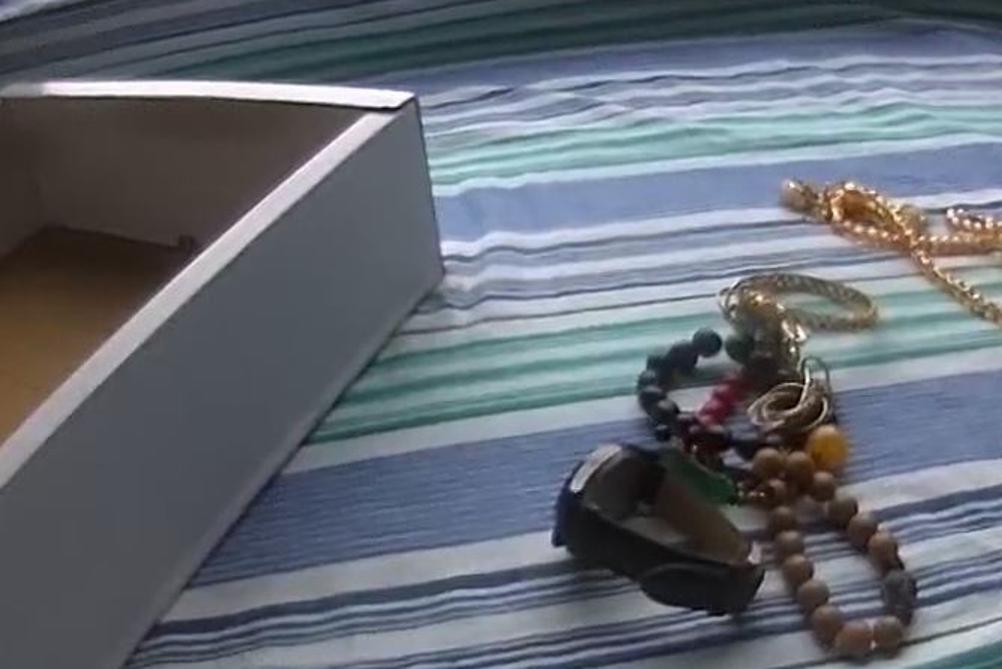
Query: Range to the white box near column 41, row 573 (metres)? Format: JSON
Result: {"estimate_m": 0.269}
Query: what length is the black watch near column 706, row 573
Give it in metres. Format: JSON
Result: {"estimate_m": 0.074}
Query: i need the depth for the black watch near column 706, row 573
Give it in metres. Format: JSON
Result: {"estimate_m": 0.295}
